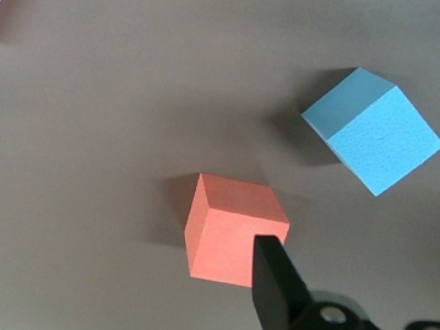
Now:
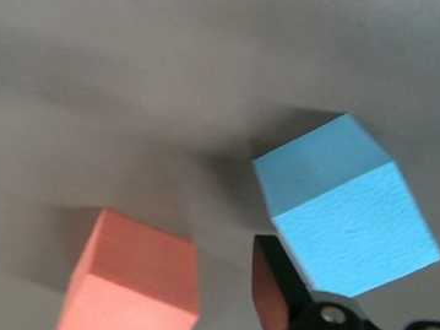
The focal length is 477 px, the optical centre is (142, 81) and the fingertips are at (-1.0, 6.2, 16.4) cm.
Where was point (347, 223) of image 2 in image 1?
[377, 133]
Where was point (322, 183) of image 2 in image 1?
[354, 111]
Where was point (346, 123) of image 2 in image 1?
[360, 73]
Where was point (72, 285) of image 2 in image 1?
[191, 229]
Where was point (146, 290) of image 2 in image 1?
[249, 213]
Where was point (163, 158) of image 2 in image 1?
[237, 126]
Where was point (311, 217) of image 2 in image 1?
[353, 134]
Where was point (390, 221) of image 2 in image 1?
[404, 126]
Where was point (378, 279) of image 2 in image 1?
[406, 167]
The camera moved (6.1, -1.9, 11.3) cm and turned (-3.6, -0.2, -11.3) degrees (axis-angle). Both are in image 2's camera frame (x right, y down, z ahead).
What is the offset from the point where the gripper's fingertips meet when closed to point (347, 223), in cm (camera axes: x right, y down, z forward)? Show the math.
In image 1: (377, 133)
Lens distortion: small
Without the rotation = (377, 133) rotated by (3.6, 0.2, 11.3) degrees = (365, 148)
Disparity in y = 148 - 223 = -75 px
Pixels from centre = 148 - 81 = 67 px
Depth = (focal length · move down - pixels from centre · move ahead) / disparity = (477 · (-1.9) - 67 · 11.3) / (-75) = (-906.3 - 757.1) / (-75) = -1663.4 / (-75) = 22.2 cm
Right of the camera ≈ 9.6 cm
Down from the camera ≈ 6.7 cm
From the fingertips = (right, down, depth) - fingertips = (9.6, 6.7, 22.2) - (-1.0, 6.2, 16.4) = (10.6, 0.5, 5.8) cm
Between the fingers? no
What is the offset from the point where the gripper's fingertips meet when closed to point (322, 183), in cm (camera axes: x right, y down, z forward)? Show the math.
In image 1: (354, 111)
Lens distortion: small
Without the rotation = (354, 111) rotated by (3.6, 0.2, 11.3) degrees = (348, 122)
Disparity in y = 122 - 183 = -61 px
Pixels from centre = 122 - 81 = 41 px
Depth = (focal length · move down - pixels from centre · move ahead) / disparity = (477 · (-1.9) - 41 · 11.3) / (-61) = (-906.3 - 463.3) / (-61) = -1369.6 / (-61) = 22.5 cm
Right of the camera = (x - centre x) · depth / focal length = (322 - 142) · 22.5 / 477 = 8.5 cm
Down from the camera = (y - centre y) · depth / focal length = (183 - 81) · 22.5 / 477 = 4.8 cm
From the fingertips = (right, down, depth) - fingertips = (8.5, 4.8, 22.5) - (-1.0, 6.2, 16.4) = (9.5, -1.4, 6.1) cm
Between the fingers? no
